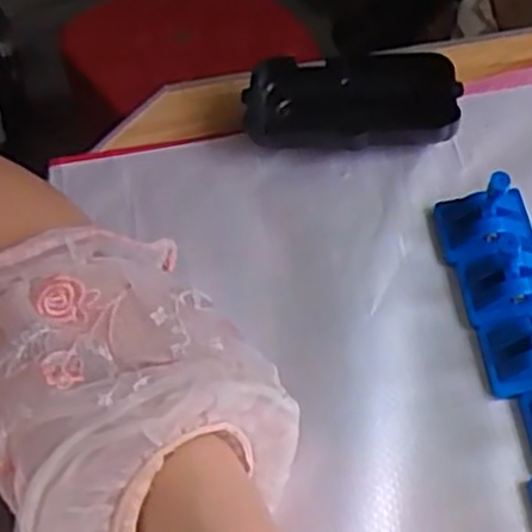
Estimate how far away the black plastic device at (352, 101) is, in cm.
44.0
